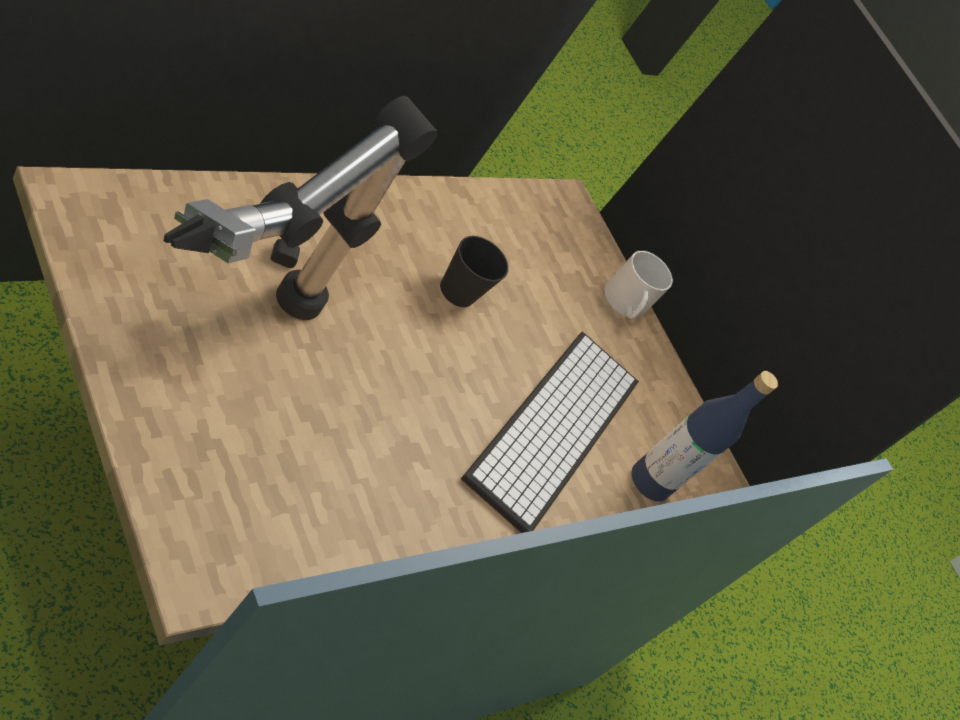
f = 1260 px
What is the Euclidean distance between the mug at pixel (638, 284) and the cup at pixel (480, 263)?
1.0 feet.
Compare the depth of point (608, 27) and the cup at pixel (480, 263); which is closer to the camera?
The cup at pixel (480, 263).
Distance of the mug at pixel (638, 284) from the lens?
7.2 feet.
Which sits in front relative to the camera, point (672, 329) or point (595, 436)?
Point (595, 436).
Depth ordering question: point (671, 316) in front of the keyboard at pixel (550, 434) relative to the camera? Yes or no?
No.
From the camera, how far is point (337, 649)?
5.0 feet.
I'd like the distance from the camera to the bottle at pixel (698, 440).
6.2 feet.
